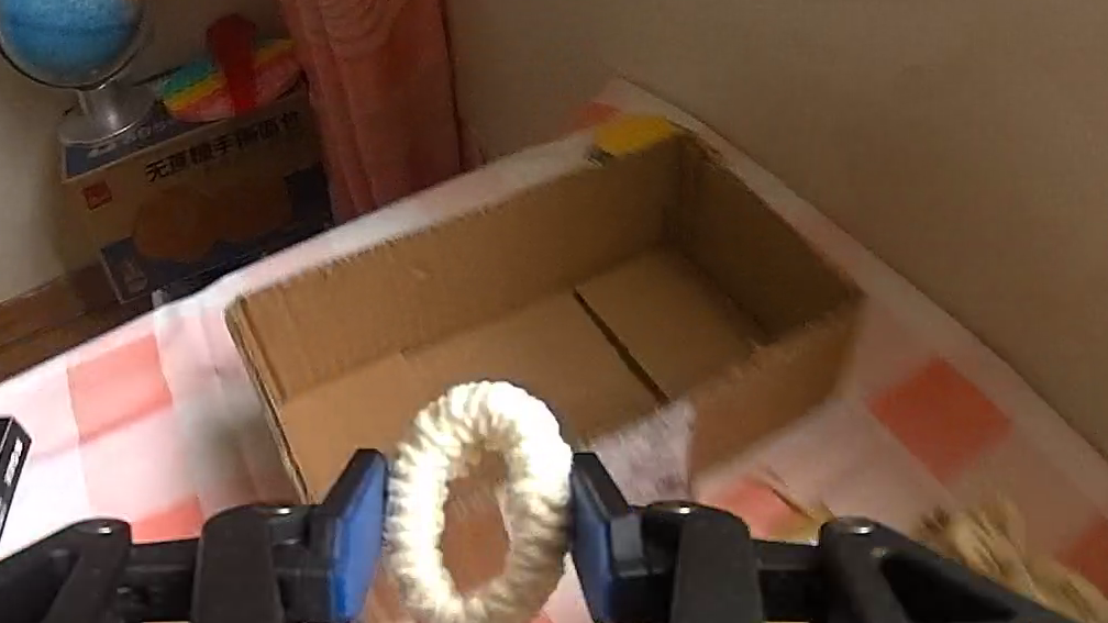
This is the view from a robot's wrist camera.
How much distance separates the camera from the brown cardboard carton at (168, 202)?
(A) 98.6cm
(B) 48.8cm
A
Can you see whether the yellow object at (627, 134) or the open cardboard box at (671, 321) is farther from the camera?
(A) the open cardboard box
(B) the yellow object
B
